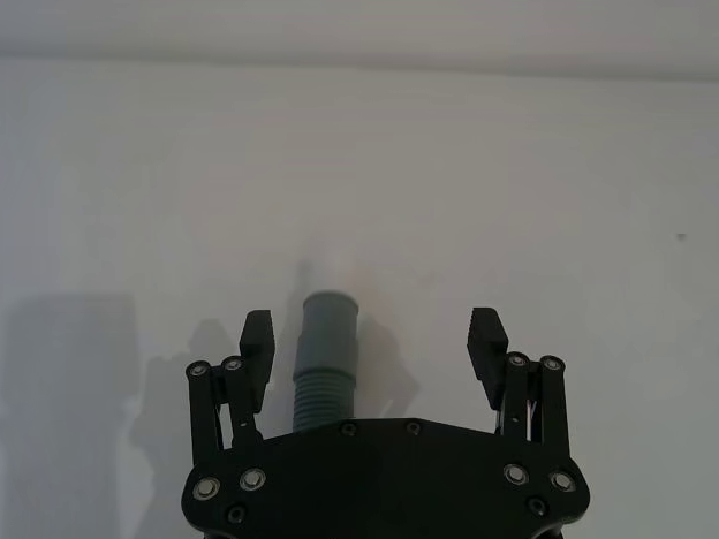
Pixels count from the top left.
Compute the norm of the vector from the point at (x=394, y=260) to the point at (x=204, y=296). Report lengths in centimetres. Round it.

9 cm

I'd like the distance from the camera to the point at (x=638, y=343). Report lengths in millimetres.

208 mm

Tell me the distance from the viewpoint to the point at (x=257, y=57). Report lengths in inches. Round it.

12 in

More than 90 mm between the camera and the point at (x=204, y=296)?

yes

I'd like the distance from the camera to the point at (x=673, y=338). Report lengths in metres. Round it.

0.21 m

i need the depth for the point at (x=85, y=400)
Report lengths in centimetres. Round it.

18 cm

